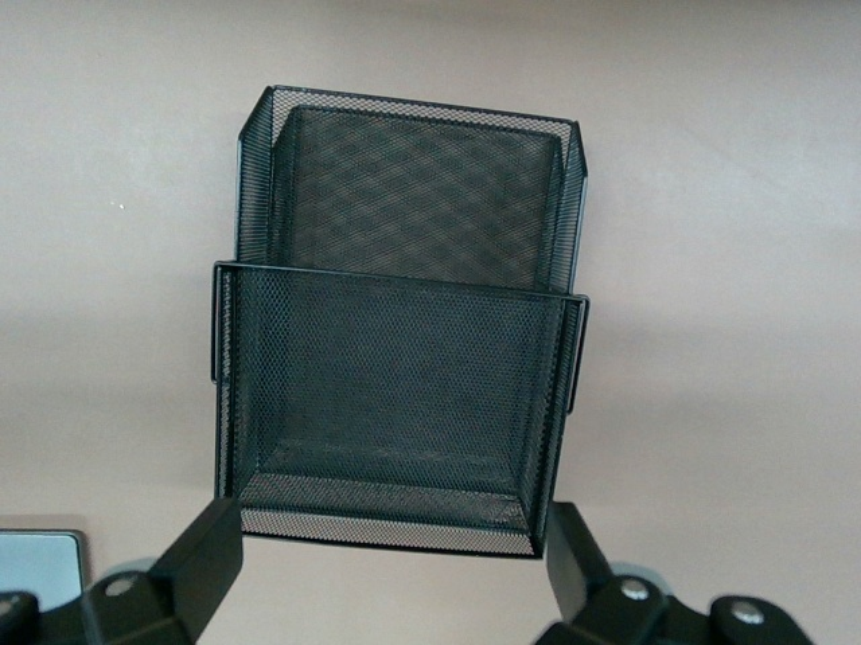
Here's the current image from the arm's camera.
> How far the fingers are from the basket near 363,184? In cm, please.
about 37.7 centimeters
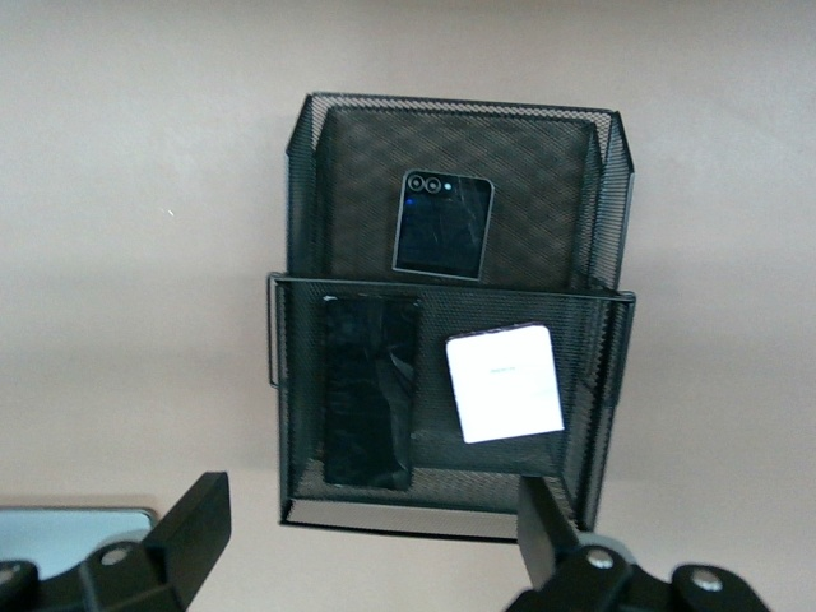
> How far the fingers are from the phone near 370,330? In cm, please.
about 22.2 centimeters
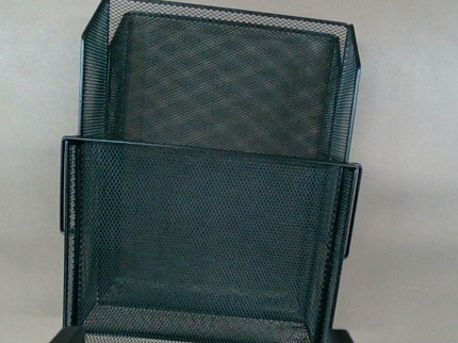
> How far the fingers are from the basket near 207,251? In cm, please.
about 34.6 centimeters
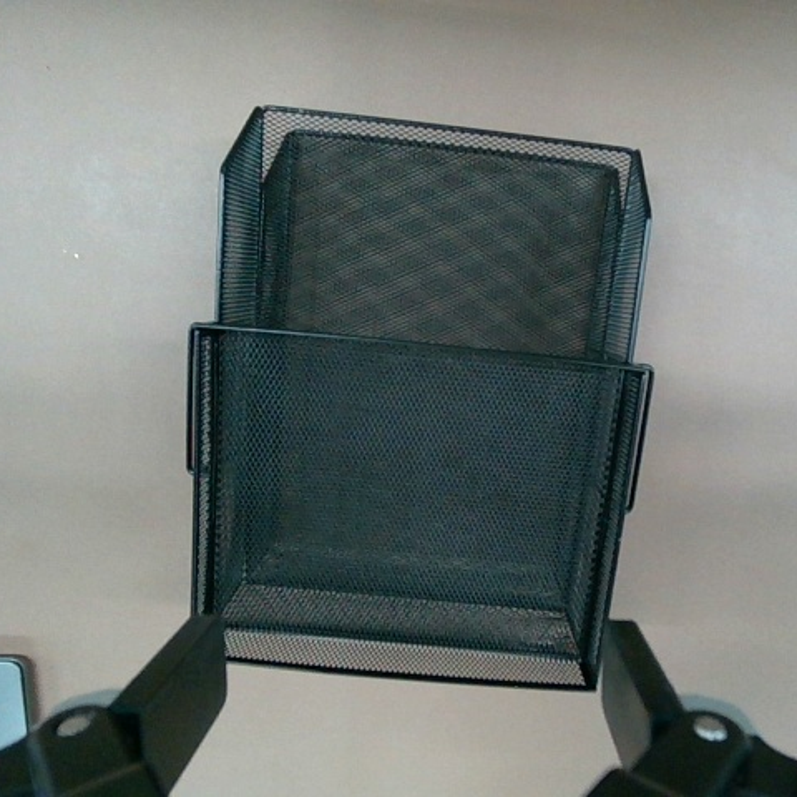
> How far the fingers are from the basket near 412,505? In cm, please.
about 35.0 centimeters
